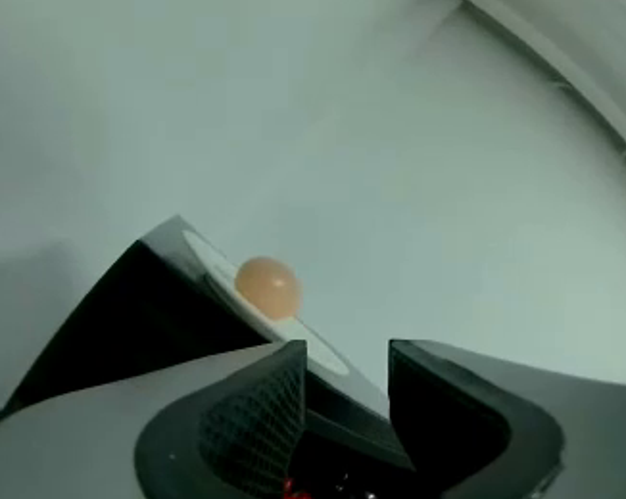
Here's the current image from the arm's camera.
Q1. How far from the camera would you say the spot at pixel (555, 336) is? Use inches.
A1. 37.2 in

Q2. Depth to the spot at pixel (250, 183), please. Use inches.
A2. 36.8 in

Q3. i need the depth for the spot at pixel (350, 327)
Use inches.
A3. 37.4 in

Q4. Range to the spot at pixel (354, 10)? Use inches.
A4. 29.4 in

